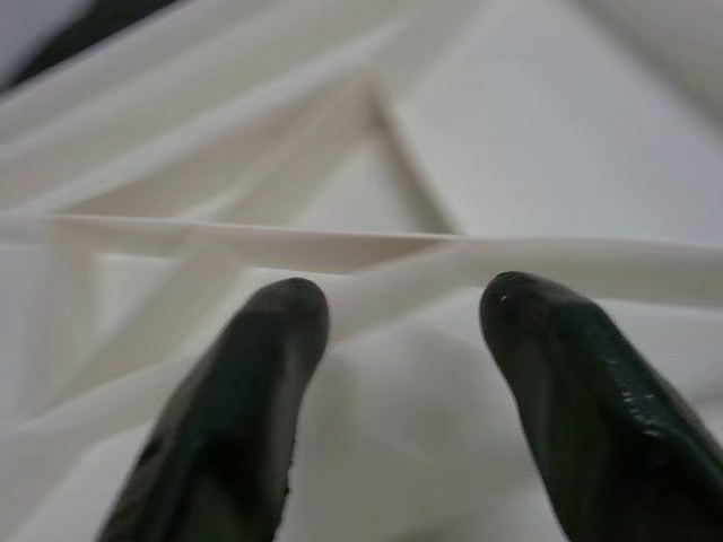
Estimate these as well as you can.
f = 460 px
**Question:** Can you tell how far pixel x=79, y=263 is from the camera? (Unit: cm) No need to be exact. Digits only.
**Answer:** 20

**Question:** Pixel x=362, y=156 nearer to the lens than pixel x=406, y=353? Yes or no?
**Answer:** No.

**Question:** What's the camera's distance to pixel x=305, y=282? (Unit: cm) No need to be exact. Digits only.
**Answer:** 10

**Question:** i need the depth for pixel x=312, y=290
(Unit: cm) No need to be exact. Digits only.
**Answer:** 10

